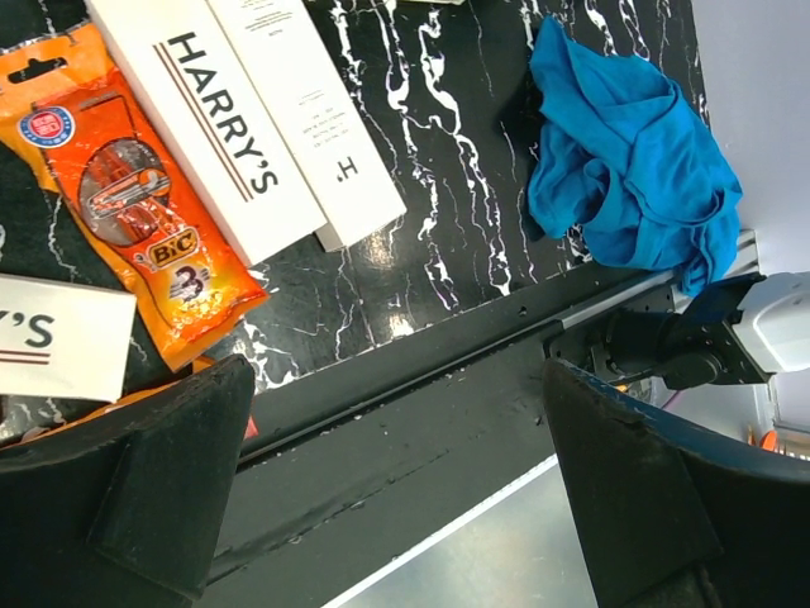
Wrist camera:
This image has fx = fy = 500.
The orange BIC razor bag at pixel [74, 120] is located 238 millimetres from the end effector's fingertips.
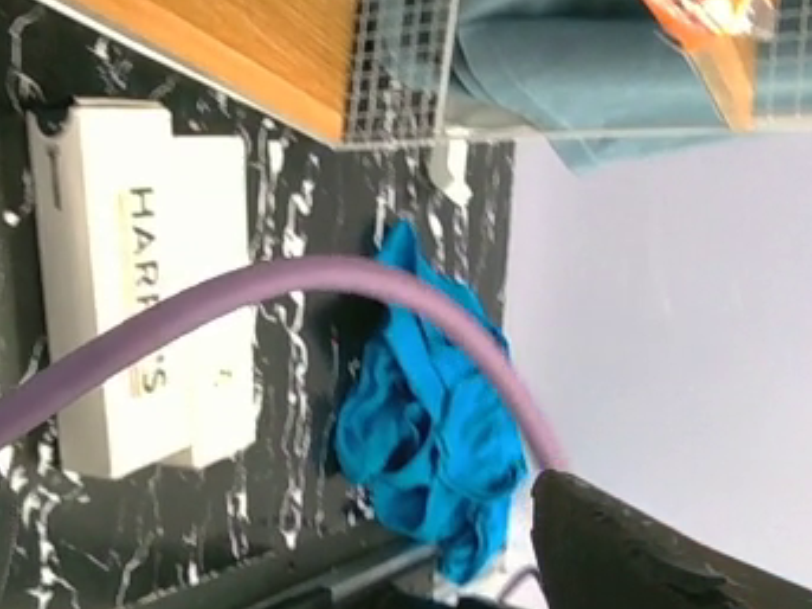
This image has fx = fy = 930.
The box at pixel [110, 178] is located 278 millimetres from the end effector's fingertips.
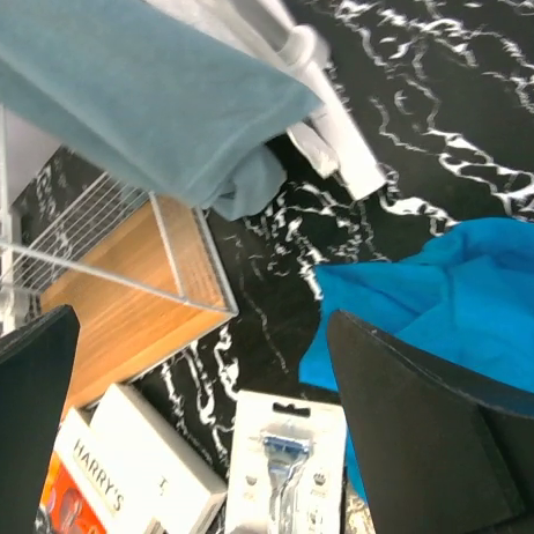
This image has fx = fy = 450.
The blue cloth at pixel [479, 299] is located 198 millimetres from the end effector's fingertips.
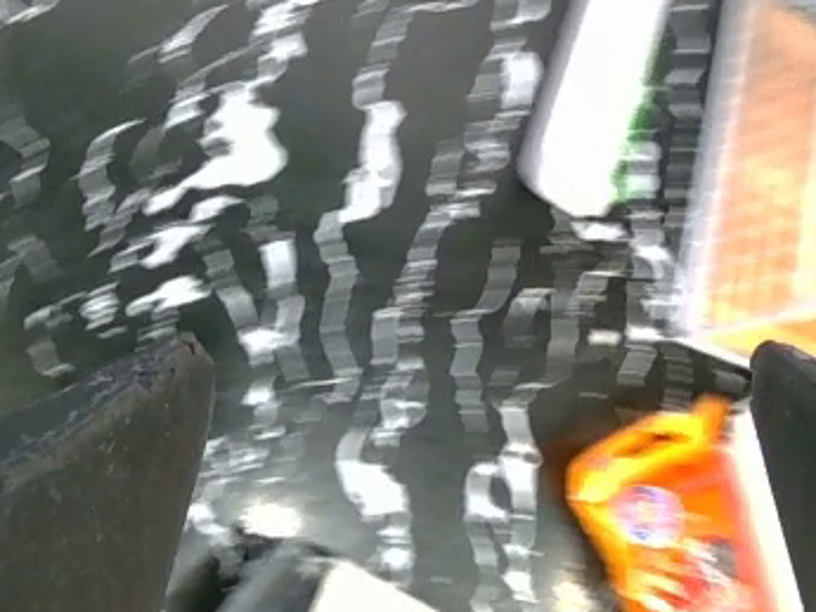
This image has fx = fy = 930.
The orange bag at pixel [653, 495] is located 251 millimetres from the end effector's fingertips.
